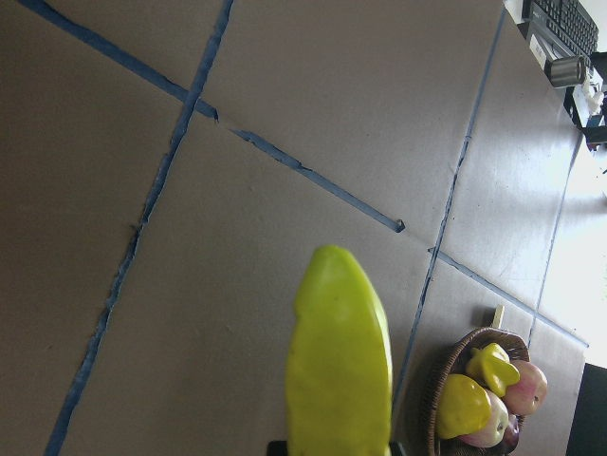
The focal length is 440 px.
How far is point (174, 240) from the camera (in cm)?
35.0
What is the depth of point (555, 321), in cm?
94.8
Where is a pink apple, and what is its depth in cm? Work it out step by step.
Pixel: (524, 398)
Edges: (520, 414), (532, 364)
Span in the image = sqrt((532 - 520)^2 + (414 - 364)^2) = 51 px
Actual span: about 8.1 cm
Distance = focal length * actual span / span in the image = 440 * 8.1 / 51 = 69.9 cm
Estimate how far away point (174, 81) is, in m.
0.34
